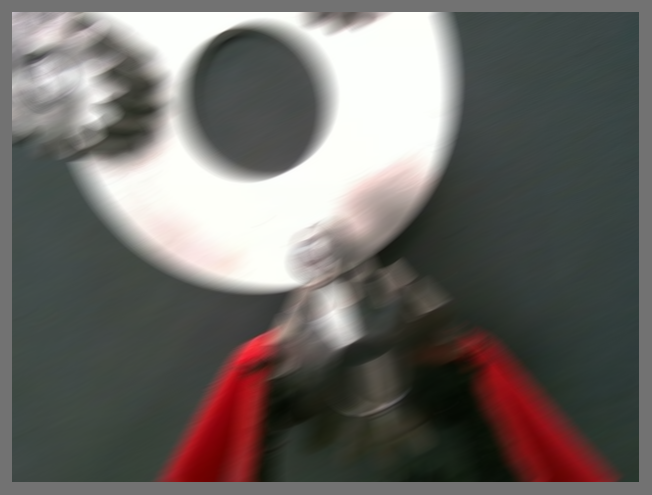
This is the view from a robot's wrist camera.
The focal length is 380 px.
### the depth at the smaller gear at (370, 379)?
8.0 centimetres.

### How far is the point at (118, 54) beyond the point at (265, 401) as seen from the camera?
3.9 centimetres.

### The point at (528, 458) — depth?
6.1 centimetres.

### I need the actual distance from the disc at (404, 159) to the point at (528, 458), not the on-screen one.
9.8 centimetres.

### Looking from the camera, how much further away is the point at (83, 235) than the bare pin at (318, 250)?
3.5 centimetres.

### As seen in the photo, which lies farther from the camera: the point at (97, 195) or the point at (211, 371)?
The point at (211, 371).

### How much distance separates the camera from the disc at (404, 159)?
13.5 centimetres.

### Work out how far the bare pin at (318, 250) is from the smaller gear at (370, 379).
4.6 centimetres.

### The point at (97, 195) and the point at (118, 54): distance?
5.2 centimetres.

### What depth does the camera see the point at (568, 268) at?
15.2 centimetres.

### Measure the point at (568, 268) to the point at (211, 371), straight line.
15.7 centimetres.

